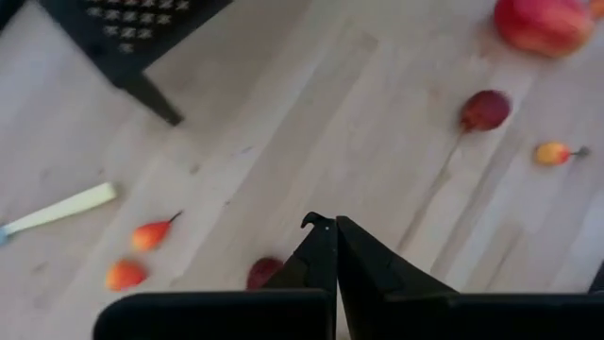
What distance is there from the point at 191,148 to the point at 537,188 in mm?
408

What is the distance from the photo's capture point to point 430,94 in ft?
1.188

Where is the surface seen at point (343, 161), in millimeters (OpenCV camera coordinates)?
(45, -14, 346)

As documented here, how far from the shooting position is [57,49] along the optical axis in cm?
32.4

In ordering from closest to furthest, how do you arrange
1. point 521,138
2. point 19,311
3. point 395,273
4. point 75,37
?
point 395,273
point 75,37
point 19,311
point 521,138

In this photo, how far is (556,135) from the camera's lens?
1.225 feet

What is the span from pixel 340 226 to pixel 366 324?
1.35 inches

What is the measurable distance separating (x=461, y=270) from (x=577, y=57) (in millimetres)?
310

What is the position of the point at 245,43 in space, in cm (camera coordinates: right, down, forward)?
(-6.6, -14.7, 34.5)

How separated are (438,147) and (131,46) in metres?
0.319

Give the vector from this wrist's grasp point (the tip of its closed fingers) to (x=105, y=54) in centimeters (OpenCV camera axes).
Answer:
(-14.0, -9.7, 8.8)

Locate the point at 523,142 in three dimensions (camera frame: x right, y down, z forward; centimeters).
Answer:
(26.7, -3.8, 36.9)

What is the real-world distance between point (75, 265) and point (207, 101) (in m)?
0.217

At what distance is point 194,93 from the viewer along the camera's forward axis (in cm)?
33.5

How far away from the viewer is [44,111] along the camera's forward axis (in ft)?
1.044

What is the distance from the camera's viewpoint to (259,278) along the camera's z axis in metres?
0.296

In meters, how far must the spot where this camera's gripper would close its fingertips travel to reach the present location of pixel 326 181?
0.233

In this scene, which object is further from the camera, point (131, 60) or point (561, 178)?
point (561, 178)

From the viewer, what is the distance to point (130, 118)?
326mm

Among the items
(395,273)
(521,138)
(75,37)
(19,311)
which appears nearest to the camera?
(395,273)

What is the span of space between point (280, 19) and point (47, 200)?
31.7 cm

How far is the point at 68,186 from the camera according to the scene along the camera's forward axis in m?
0.314

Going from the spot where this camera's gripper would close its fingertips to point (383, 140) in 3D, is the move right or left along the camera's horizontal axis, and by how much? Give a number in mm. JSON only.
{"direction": "right", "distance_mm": 81}

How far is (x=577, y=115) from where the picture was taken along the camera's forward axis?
37.8cm

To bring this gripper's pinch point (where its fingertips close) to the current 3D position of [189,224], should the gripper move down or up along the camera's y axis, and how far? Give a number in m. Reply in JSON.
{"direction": "down", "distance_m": 0.035}

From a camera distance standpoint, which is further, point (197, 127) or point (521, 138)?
point (521, 138)

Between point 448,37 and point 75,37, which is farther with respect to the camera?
point 448,37
